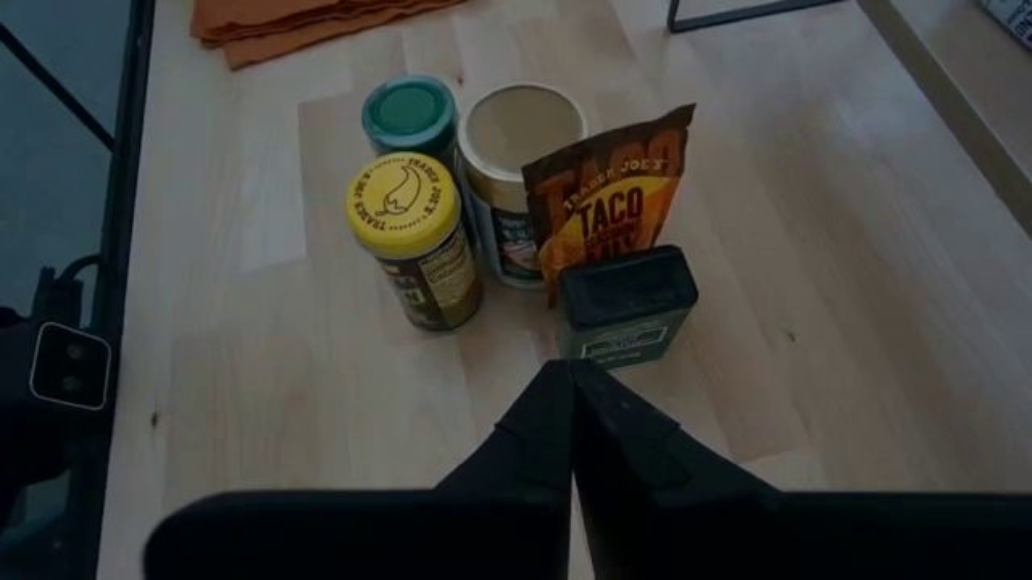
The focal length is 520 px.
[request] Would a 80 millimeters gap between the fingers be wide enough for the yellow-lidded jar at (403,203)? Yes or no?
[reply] yes
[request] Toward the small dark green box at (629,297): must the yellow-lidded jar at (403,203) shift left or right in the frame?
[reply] right
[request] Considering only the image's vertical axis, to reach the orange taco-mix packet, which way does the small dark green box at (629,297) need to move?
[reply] up
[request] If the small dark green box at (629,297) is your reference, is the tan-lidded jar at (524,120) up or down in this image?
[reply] up
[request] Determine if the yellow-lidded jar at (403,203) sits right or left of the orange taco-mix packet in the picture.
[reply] left
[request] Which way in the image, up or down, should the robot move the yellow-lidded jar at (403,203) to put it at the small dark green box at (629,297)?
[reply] down
